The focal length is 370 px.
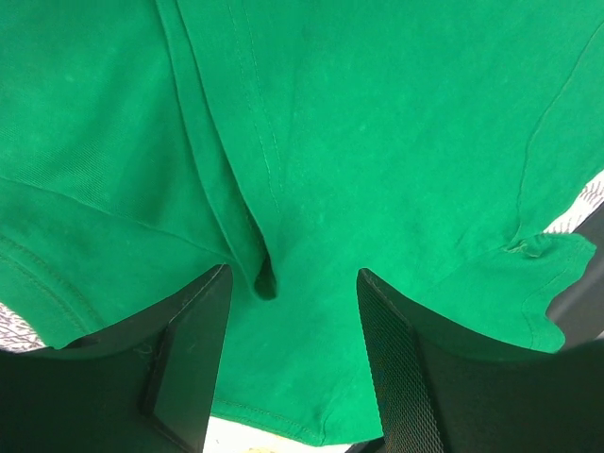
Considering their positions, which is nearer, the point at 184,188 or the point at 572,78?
the point at 184,188

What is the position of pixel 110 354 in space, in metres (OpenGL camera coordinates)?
(-0.031, -0.021, -0.061)

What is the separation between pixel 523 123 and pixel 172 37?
19.0 cm

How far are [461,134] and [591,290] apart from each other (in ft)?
0.646

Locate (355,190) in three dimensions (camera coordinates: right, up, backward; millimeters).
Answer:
(31, 20, -189)

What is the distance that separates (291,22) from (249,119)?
42 mm

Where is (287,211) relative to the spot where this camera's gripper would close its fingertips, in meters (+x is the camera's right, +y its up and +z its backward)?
(-0.002, 0.027, -0.031)

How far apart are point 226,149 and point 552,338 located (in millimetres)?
264

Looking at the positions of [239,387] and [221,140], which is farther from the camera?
[239,387]

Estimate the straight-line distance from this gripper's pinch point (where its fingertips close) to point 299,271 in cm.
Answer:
4.5

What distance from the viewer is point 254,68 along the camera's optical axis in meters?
0.151

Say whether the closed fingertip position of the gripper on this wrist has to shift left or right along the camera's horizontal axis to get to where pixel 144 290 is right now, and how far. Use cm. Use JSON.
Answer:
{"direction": "left", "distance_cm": 6.8}

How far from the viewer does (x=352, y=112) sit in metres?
0.174

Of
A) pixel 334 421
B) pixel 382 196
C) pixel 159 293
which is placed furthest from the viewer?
pixel 334 421

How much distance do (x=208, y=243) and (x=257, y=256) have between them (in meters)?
0.025

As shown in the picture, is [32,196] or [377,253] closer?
[32,196]

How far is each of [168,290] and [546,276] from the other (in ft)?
0.815

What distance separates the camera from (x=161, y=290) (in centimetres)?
17.4

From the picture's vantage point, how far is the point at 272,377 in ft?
0.699

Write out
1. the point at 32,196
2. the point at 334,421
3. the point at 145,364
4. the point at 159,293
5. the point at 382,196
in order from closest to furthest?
the point at 145,364
the point at 32,196
the point at 159,293
the point at 382,196
the point at 334,421

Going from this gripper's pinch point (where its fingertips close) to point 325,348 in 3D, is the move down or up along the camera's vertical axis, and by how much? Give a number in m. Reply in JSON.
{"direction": "down", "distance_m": 0.052}

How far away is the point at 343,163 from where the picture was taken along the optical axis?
0.596ft

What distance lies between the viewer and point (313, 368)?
0.724ft

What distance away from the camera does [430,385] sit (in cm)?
6.9

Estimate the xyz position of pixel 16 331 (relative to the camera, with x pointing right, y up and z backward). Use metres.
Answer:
(-0.123, -0.045, -0.161)

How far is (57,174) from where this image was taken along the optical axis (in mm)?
141

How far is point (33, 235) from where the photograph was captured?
14.8cm
